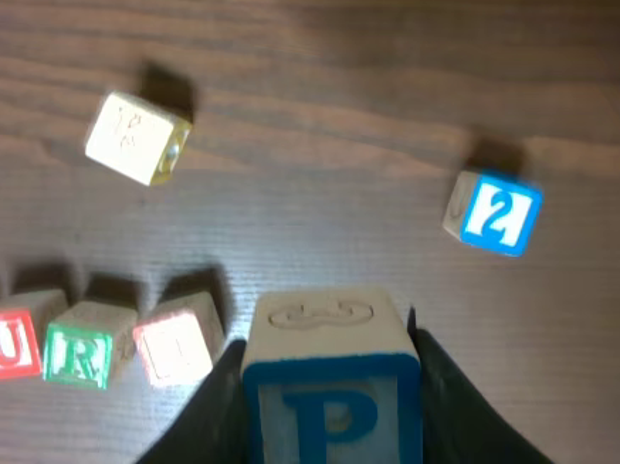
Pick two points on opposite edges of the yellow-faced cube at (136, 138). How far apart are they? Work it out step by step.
True size: about 3.1 cm
Endpoints: (121, 172), (152, 105)
Size in pixels = sqrt((152 - 121)^2 + (172 - 105)^2) = 74 px
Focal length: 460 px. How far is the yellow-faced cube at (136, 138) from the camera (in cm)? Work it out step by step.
Distance = focal length * true size / size in pixels = 460 * 3.1 / 74 = 19.3 cm
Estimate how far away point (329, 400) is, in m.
0.079
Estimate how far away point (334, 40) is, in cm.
21.5
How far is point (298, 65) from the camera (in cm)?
21.7
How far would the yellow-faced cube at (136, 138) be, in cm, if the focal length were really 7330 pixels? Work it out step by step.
Distance = focal length * true size / size in pixels = 7330 * 3.1 / 74 = 307.1 cm
